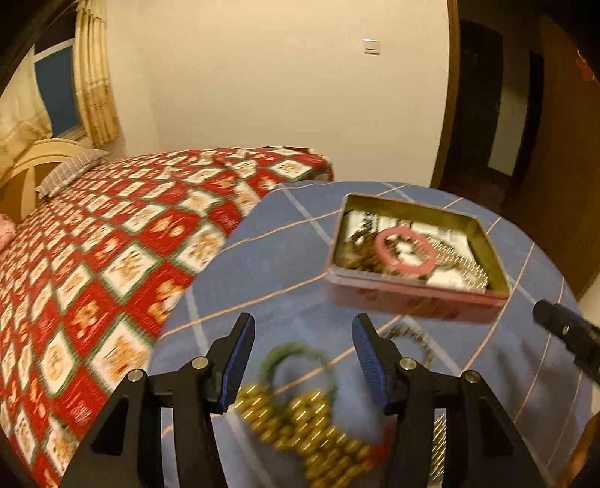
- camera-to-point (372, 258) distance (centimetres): 25.1
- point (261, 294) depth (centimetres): 23.1
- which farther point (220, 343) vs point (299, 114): point (299, 114)
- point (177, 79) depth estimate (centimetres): 122.9
